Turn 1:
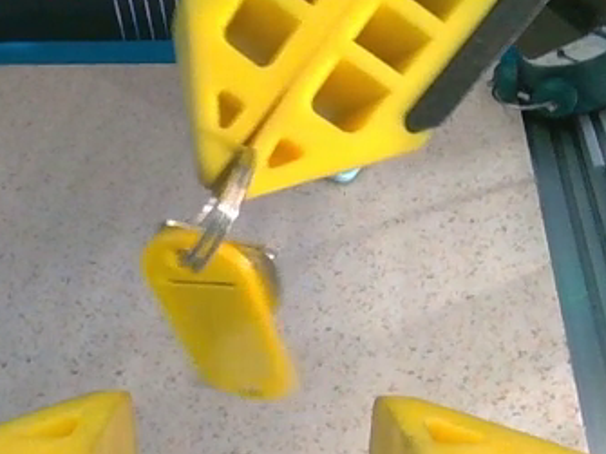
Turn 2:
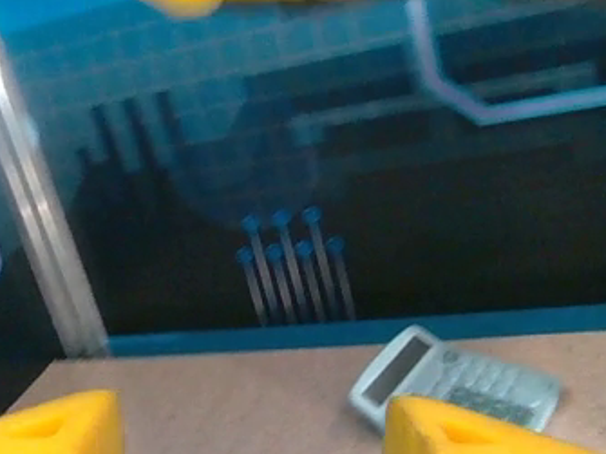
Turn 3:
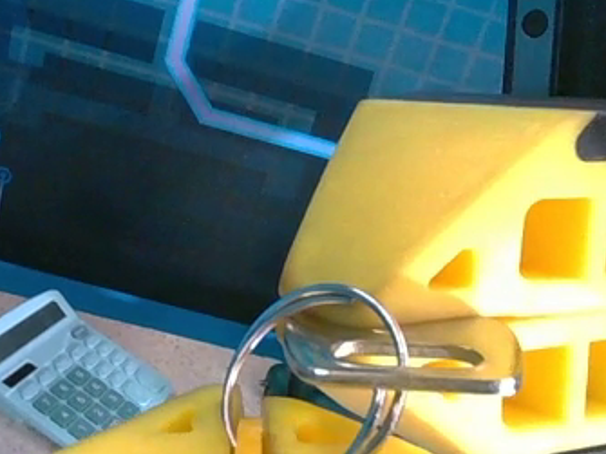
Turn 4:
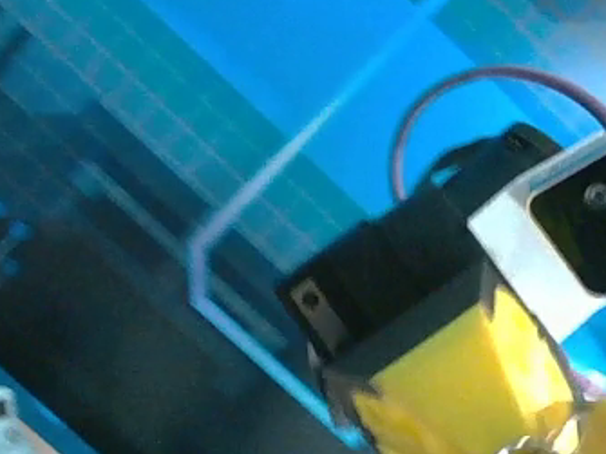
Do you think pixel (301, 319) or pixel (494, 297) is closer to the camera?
Pixel (494, 297)
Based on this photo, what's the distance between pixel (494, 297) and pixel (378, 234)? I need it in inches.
1.9 inches
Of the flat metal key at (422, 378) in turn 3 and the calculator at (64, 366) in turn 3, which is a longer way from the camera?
The calculator
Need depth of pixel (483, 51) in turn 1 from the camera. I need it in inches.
4.6 inches
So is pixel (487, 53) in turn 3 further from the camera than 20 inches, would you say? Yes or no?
Yes
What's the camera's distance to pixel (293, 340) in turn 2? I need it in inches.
32.5 inches
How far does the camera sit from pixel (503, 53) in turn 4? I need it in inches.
29.0 inches
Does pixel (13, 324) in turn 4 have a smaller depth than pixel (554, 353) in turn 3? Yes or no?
No
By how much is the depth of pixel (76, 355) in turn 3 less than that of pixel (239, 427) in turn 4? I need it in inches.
8.9 inches
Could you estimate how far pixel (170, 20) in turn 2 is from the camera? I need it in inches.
28.7 inches
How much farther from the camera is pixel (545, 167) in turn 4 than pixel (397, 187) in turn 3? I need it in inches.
6.1 inches
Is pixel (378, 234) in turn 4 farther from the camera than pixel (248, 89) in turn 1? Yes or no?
Yes
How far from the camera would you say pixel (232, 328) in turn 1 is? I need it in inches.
5.0 inches
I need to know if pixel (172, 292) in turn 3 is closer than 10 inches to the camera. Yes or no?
No
